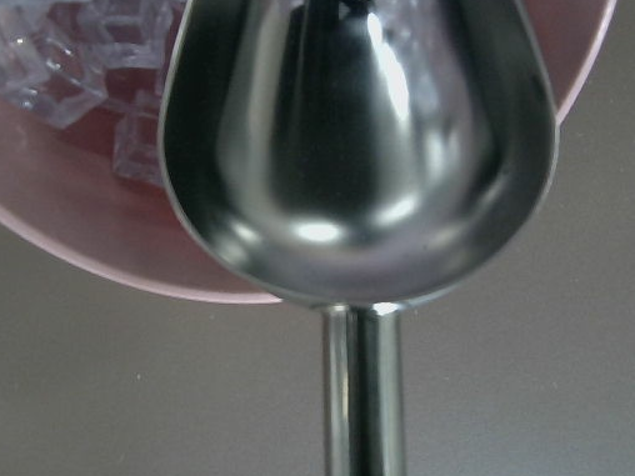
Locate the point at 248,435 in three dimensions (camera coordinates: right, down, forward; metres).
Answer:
(-0.032, 0.090, 0.265)

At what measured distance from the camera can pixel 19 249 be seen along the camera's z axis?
234 mm

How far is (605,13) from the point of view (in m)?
0.17

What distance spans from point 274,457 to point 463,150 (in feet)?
0.64

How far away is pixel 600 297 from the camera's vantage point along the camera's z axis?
283 millimetres

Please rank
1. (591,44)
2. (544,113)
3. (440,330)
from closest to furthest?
1. (544,113)
2. (591,44)
3. (440,330)

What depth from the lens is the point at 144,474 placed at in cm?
26.0

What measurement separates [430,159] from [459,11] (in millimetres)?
37

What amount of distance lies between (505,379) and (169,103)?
219mm

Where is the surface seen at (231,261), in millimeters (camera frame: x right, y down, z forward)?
(-19, 5, 125)

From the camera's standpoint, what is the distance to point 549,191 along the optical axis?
26.8 cm

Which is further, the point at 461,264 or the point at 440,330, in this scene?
the point at 440,330

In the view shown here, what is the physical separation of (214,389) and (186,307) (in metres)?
0.04

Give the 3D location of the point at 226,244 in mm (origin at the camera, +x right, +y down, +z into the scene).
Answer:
(-20, 1, 126)

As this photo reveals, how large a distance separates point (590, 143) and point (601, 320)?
0.286 feet

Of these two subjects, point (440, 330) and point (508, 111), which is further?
point (440, 330)

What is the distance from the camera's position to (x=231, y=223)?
12.5 centimetres

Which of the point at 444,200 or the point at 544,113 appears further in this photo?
the point at 544,113

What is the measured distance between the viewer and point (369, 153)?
0.12 meters

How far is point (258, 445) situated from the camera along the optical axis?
0.876 feet

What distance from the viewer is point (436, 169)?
4.90 inches

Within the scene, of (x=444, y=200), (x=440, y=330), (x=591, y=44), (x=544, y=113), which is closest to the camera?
(x=444, y=200)

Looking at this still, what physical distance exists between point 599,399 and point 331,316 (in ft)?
0.77
